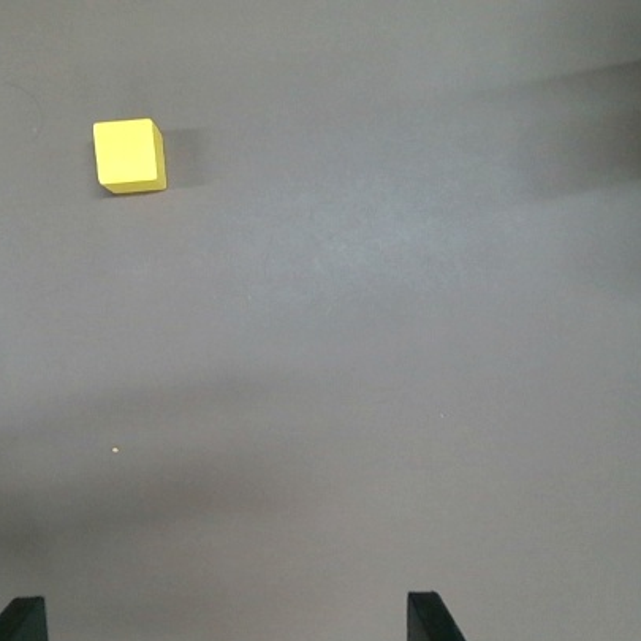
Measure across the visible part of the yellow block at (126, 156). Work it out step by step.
Real size ≈ 5.6 cm
Endpoints: (95, 159), (163, 153)
Size in pixels = √((163 - 95)² + (159 - 153)²) = 68 px
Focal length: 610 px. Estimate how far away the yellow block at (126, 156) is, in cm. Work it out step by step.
Depth = focal length × real size / size in pixels = 610 × 5.6 / 68 = 50.2 cm
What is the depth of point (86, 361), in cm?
57.8
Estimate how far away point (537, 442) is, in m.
0.582
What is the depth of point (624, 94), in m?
0.540
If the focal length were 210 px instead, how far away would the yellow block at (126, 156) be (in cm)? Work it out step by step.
Depth = focal length × real size / size in pixels = 210 × 5.6 / 68 = 17.3 cm
